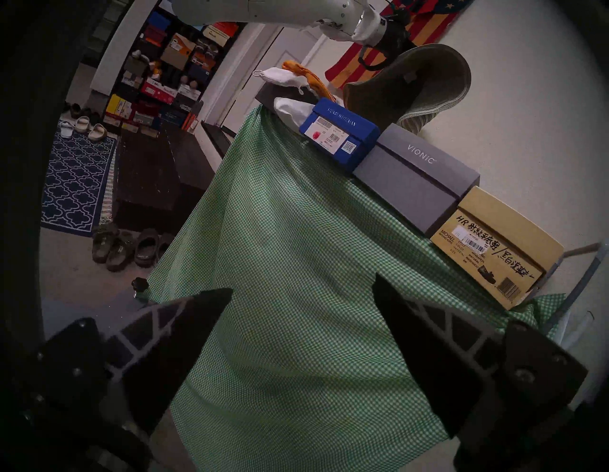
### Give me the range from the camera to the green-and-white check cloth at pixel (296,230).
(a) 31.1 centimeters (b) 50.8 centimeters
(b)

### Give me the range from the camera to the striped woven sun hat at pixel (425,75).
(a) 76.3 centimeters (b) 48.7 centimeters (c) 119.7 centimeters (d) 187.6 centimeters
(b)

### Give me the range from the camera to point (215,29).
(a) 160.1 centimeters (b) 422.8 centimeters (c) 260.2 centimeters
(a)

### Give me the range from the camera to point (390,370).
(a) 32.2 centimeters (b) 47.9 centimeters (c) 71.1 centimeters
(a)

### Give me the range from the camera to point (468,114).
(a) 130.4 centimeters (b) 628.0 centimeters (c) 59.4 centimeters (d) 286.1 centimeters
(c)

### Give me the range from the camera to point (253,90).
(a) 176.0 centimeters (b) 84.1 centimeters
(a)

